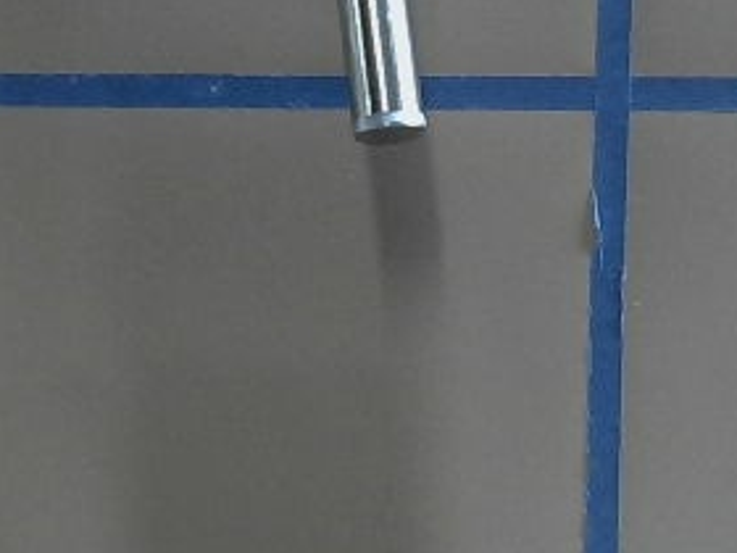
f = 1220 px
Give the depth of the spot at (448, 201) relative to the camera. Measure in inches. 14.2 inches
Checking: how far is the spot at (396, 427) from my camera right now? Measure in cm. 36.4 centimetres
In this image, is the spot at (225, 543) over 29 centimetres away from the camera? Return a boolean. true
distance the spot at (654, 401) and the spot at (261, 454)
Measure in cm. 11.9 centimetres
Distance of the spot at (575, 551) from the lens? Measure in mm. 356 millimetres
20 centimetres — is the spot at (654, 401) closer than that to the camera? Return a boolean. false
